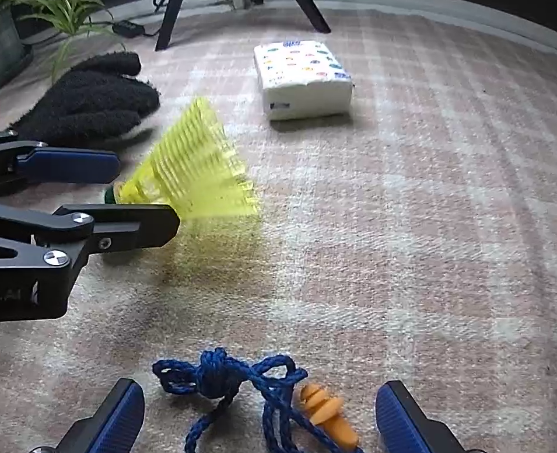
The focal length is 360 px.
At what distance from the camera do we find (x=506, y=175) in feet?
0.60

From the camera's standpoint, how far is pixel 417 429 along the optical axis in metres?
0.08

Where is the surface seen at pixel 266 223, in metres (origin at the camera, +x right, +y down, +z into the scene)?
(-0.005, -0.001, 0.168)

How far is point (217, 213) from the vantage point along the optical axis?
149 millimetres

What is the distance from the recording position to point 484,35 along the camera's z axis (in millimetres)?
342

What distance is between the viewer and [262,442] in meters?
0.11

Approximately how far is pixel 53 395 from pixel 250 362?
0.09m

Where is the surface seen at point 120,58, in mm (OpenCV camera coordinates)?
(-109, -126, 223)

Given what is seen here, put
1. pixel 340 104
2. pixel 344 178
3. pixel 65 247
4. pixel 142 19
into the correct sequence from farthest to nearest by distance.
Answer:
pixel 142 19
pixel 340 104
pixel 344 178
pixel 65 247

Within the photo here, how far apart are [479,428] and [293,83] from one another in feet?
0.64

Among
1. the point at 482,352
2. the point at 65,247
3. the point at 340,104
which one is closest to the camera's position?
the point at 65,247

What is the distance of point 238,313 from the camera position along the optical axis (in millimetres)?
140

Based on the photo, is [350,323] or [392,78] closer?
[350,323]

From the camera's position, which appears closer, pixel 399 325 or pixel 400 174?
pixel 399 325

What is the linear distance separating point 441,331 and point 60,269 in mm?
135

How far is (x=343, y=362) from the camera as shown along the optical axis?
4.89 inches

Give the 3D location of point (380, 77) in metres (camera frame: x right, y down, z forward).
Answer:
(0.078, -0.117, 0.256)

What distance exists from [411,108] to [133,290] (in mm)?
204

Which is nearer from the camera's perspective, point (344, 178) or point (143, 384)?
point (143, 384)

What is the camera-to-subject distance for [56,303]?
0.279 feet

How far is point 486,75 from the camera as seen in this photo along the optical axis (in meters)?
0.27

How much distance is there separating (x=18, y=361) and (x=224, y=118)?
186 millimetres

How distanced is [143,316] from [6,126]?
0.31m
